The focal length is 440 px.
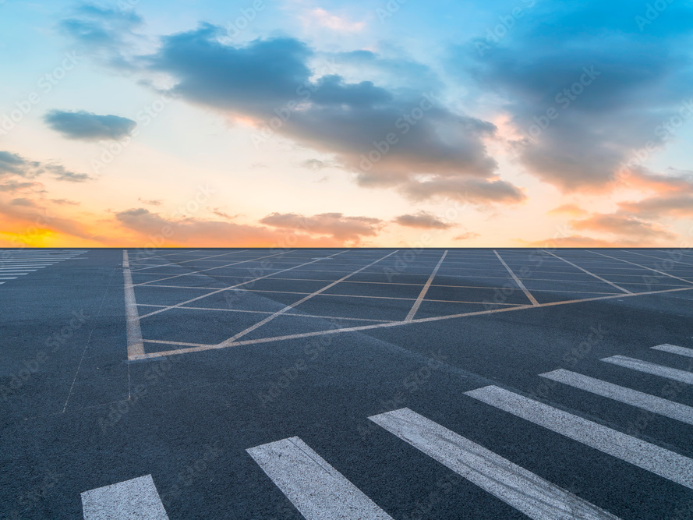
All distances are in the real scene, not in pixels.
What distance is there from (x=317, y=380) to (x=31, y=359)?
166 inches

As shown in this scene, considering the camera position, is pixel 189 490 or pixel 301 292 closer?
pixel 189 490

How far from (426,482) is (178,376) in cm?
353

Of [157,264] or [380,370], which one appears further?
[157,264]

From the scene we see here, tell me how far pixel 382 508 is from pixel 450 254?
28816 millimetres

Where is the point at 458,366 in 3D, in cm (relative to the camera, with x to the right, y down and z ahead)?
(155, 147, 609)

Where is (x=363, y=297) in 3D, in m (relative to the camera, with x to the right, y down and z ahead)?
(0.46, 1.01, 11.85)

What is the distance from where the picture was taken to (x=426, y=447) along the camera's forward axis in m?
3.80

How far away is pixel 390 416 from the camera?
4.40m

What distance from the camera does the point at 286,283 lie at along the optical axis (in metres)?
14.6

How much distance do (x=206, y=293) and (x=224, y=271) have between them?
19.3 feet

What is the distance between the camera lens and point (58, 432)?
4061 mm

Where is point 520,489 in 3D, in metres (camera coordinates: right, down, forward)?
(1.27, 1.69, 3.24)

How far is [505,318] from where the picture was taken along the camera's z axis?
9398mm

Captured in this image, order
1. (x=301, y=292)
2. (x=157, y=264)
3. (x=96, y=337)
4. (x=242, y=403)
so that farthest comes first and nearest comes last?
(x=157, y=264) > (x=301, y=292) > (x=96, y=337) > (x=242, y=403)

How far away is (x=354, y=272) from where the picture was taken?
1822 centimetres

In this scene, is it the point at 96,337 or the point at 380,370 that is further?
the point at 96,337

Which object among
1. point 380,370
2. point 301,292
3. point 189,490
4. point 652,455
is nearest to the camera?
point 189,490

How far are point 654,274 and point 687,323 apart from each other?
1134 cm

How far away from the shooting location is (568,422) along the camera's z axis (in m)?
4.43

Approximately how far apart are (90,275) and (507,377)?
49.8 ft

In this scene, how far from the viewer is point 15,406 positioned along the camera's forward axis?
182 inches

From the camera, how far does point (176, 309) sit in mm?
9800
